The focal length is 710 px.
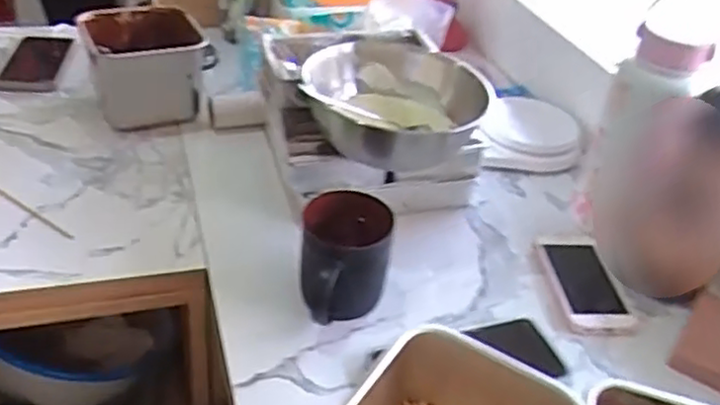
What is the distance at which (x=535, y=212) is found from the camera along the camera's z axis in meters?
0.815

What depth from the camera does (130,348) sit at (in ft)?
3.204

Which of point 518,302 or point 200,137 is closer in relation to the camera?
point 518,302

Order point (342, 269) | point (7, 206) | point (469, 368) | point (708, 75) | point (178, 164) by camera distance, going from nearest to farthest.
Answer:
point (469, 368) → point (342, 269) → point (708, 75) → point (7, 206) → point (178, 164)

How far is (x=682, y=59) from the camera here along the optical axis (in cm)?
67.8

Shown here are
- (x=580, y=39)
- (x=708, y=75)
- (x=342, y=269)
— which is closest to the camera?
(x=342, y=269)

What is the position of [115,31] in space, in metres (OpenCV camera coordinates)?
(-0.321, -0.225, 0.926)

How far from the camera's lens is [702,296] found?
2.272 ft

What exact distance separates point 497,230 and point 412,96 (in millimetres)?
177

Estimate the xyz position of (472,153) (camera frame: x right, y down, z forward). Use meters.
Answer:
(0.123, -0.053, 0.771)

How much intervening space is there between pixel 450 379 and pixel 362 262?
0.417 ft

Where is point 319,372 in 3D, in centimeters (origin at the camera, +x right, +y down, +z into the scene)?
(-3.4, 14.6, 60.3)

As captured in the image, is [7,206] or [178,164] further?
[178,164]

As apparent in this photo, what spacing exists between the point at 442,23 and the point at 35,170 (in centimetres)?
56.9

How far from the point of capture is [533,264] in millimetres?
745

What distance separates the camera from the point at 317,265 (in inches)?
23.60

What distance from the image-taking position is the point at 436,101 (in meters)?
0.745

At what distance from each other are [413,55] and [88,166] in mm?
394

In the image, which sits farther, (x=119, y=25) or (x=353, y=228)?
(x=119, y=25)

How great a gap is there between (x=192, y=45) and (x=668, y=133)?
0.537 meters

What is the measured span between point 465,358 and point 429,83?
1.111ft

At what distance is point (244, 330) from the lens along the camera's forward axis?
632 mm

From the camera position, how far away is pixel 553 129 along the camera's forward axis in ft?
3.391
